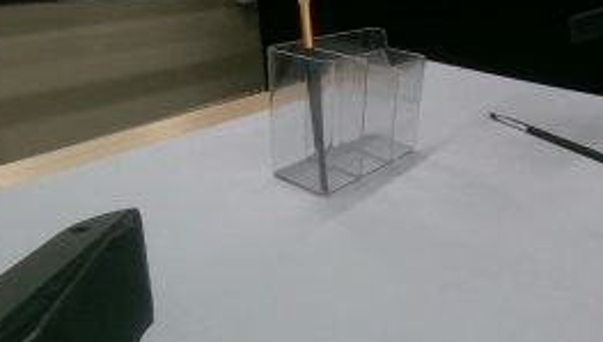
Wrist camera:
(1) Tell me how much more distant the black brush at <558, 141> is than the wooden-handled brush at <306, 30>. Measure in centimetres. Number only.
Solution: 7.8
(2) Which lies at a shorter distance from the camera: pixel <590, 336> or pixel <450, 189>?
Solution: pixel <590, 336>
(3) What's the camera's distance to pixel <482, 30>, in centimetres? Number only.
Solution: 130.2
